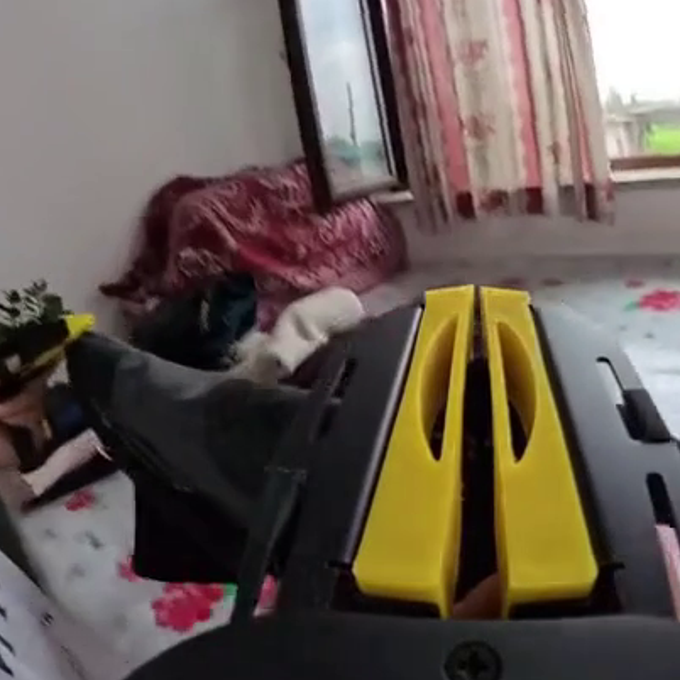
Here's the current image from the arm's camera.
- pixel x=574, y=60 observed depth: 1.35m
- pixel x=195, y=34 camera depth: 1.85m
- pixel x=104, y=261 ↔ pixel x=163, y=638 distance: 1.52m
